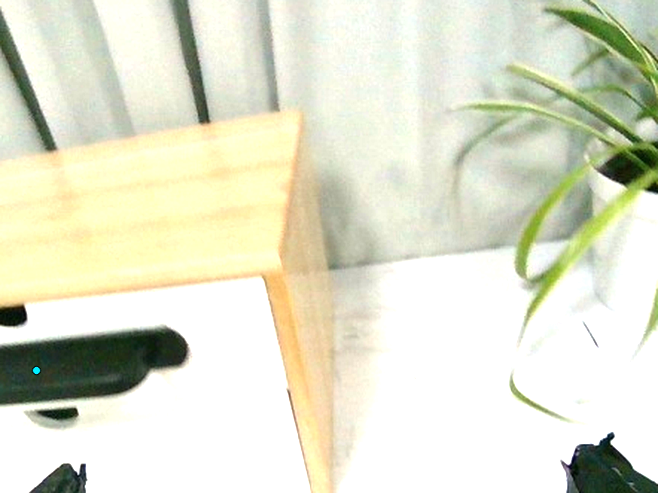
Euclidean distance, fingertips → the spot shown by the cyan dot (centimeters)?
26.0 centimetres

